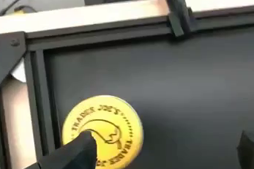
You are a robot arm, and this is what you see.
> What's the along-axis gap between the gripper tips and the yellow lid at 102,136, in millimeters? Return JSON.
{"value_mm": 30}
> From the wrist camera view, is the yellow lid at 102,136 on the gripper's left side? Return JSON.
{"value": true}
